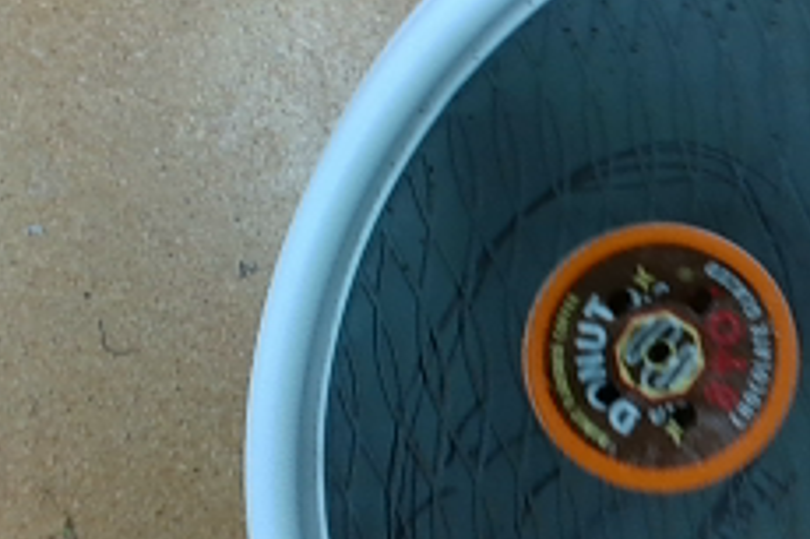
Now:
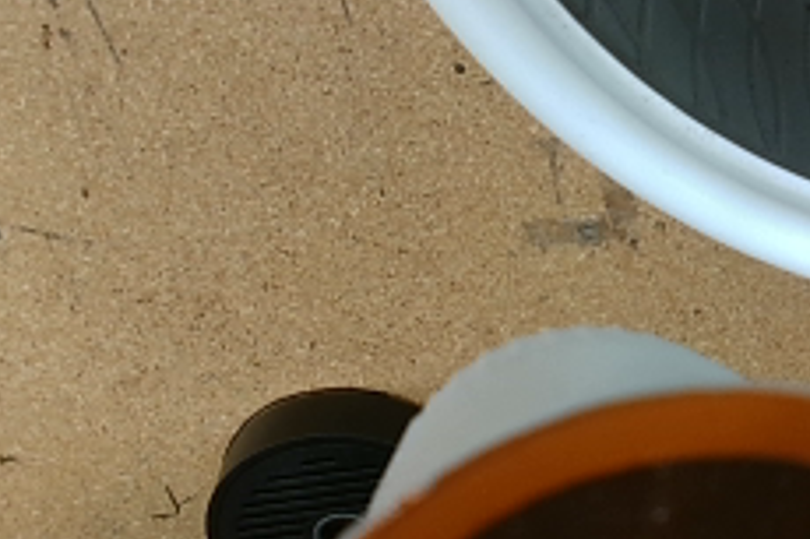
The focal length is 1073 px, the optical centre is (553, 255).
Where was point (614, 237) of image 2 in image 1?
out of view
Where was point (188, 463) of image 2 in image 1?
out of view
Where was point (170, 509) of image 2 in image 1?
out of view
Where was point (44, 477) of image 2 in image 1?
out of view
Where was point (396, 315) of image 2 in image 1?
out of view
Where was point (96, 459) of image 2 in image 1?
out of view
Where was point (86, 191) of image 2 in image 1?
out of view
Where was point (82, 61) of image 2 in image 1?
out of view
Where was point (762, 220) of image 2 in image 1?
out of view
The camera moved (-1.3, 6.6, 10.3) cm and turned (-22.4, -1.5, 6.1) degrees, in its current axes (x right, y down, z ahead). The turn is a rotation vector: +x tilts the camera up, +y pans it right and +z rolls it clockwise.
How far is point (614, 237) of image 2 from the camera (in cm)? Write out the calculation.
Match in image 1: out of view, so can't triangulate
Estimated depth: about 41.9 cm
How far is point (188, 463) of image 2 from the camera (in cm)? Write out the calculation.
Match in image 1: out of view, so can't triangulate
Estimated depth: about 48.4 cm
